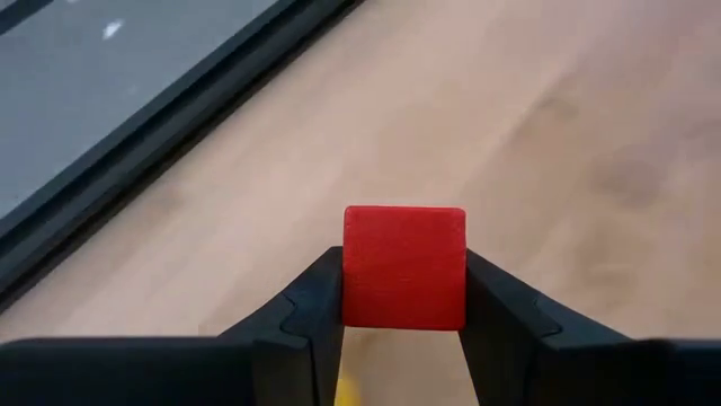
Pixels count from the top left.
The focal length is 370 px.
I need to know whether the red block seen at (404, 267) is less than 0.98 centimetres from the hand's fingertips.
nope
